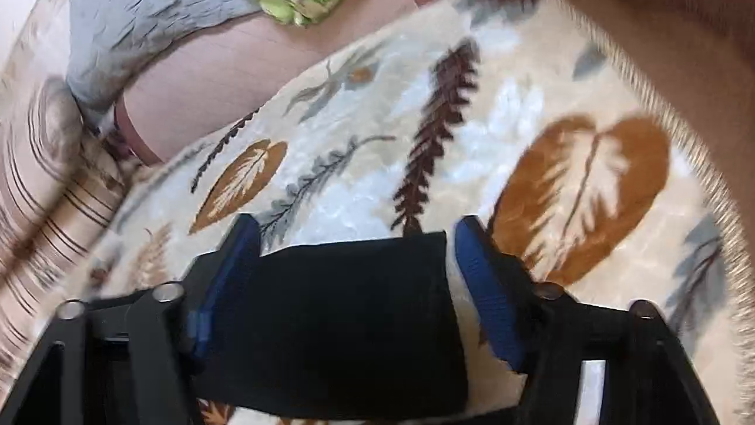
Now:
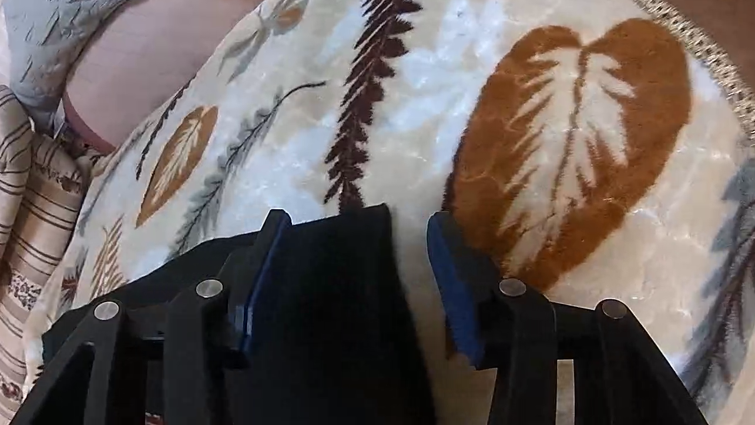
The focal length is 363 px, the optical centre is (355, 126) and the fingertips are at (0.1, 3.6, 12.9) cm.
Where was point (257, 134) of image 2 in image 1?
[333, 170]
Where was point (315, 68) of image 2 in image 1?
[386, 124]
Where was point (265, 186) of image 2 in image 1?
[342, 211]
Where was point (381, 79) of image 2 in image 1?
[442, 140]
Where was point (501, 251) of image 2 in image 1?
[526, 268]
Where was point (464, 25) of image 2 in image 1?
[511, 107]
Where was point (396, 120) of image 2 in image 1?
[452, 173]
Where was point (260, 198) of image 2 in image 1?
[338, 220]
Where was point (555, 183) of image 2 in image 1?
[566, 226]
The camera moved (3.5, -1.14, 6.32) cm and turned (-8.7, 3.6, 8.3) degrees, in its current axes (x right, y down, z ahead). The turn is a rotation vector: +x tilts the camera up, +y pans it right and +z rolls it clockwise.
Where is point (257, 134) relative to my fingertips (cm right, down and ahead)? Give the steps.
Match in image 1: (333, 170)
Lens distortion: small
With the camera's turn undone = (333, 170) rotated by (8.7, -3.6, -8.3) degrees = (313, 119)
Disparity in x = 313 - 257 = 56 px
Pixels from centre = 313 - 355 = -42 px
Depth = (focal length * move right - pixels from centre * move ahead) / disparity = (363 * 3.5 - (-42) * 6.32) / 56 = (1270.5 - (-265.44)) / 56 = 1535.94 / 56 = 27.4 cm
Right of the camera ~ -7.6 cm
Down from the camera ~ 0.6 cm
From the fingertips = (right, down, depth) - fingertips = (-7.6, 0.6, 27.4) - (0.1, 3.6, 12.9) = (-7.7, -3.0, 14.5) cm
Between the fingers? no
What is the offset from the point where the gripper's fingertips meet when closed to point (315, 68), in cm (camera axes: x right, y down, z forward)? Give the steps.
Match in image 1: (386, 124)
Lens distortion: small
With the camera's turn undone = (386, 124) rotated by (8.7, -3.6, -8.3) degrees = (359, 66)
Disparity in x = 359 - 315 = 44 px
Pixels from centre = 359 - 355 = 4 px
Depth = (focal length * move right - pixels from centre * move ahead) / disparity = (363 * 3.5 - 4 * 6.32) / 44 = (1270.5 - 25.28) / 44 = 1245.22 / 44 = 28.3 cm
Right of the camera = (x - centre x) * depth / focal length = (315 - 355) * 28.3 / 363 = -3.1 cm
Down from the camera = (y - centre y) * depth / focal length = (68 - 126) * 28.3 / 363 = -4.5 cm
From the fingertips = (right, down, depth) - fingertips = (-3.1, -4.5, 28.3) - (0.1, 3.6, 12.9) = (-3.2, -8.1, 15.4) cm
Between the fingers? no
